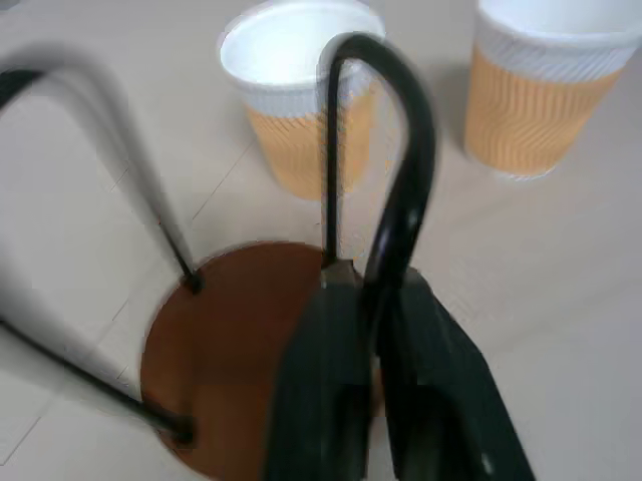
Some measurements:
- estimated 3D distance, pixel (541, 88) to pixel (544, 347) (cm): 11.8
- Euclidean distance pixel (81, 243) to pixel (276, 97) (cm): 16.3
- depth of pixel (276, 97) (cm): 17.0
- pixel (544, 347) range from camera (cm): 17.3
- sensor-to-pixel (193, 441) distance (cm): 11.5
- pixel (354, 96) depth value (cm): 18.7
